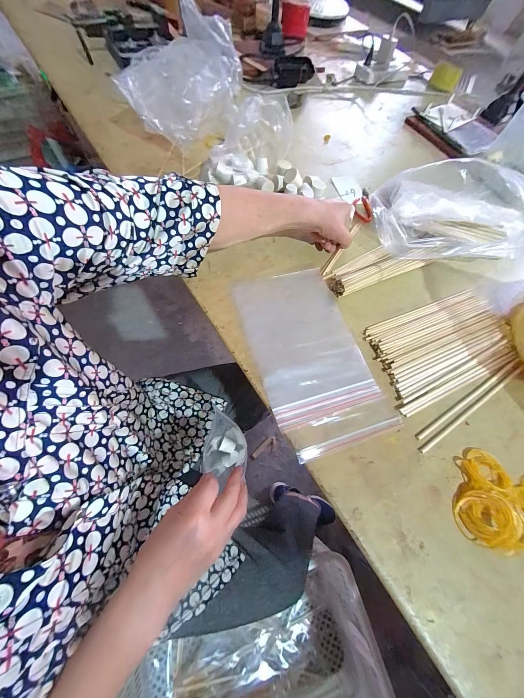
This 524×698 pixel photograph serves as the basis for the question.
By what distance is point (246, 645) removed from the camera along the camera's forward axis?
0.694 m

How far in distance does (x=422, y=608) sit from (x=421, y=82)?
4.519 ft

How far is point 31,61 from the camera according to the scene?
126.7 centimetres

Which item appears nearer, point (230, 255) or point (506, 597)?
point (506, 597)

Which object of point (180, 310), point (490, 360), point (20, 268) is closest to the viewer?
point (20, 268)

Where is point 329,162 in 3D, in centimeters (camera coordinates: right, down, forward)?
(16.5, -45.5, 58.1)

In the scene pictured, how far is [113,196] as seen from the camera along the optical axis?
23.3 cm

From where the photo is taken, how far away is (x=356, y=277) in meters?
0.400

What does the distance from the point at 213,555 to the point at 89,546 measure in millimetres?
123

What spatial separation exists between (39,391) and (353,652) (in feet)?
3.219

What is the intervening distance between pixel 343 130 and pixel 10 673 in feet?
3.406

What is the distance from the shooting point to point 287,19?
0.831m

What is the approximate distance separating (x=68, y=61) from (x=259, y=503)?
57.13 inches

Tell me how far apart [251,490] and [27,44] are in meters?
1.489

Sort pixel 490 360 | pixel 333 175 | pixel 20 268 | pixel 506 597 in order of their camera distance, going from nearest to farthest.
pixel 20 268 < pixel 506 597 < pixel 490 360 < pixel 333 175

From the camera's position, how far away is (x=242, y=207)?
31.6 centimetres

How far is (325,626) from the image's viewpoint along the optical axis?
29.18 inches

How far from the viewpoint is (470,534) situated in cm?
27.7

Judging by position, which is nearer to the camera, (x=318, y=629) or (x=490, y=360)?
(x=490, y=360)

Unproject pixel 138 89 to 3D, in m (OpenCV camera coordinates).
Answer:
(-0.243, -0.509, 0.466)

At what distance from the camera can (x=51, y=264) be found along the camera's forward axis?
21.2 cm

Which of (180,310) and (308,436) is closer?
(308,436)

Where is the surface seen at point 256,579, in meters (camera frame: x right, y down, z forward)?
(-0.010, 0.418, 0.431)
